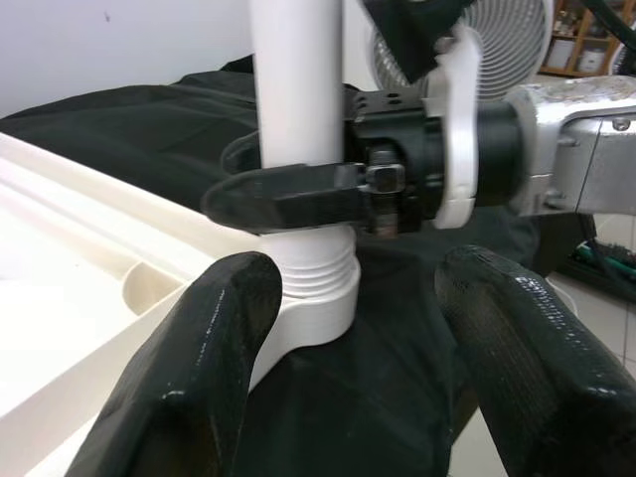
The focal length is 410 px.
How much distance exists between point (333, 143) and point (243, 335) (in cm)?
11.5

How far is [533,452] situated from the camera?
0.06 meters

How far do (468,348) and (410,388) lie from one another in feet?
0.47

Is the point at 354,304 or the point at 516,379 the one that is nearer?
the point at 516,379

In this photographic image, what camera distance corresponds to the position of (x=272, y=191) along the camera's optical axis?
0.16 metres

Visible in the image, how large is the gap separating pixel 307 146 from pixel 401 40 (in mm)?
53

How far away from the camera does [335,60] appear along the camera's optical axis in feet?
0.53

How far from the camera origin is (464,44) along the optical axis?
14.4 centimetres

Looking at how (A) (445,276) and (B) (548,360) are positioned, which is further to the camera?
(A) (445,276)

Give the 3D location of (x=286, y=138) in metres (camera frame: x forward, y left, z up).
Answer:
(0.168, 0.014, 0.041)

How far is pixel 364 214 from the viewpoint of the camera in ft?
0.55

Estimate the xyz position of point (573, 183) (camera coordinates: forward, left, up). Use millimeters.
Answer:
(166, -102, 22)

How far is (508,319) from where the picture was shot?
0.07 metres

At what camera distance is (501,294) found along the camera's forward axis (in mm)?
72

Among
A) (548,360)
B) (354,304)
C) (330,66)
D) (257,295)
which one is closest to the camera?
(548,360)

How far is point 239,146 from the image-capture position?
203mm

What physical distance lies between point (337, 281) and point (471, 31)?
126 millimetres
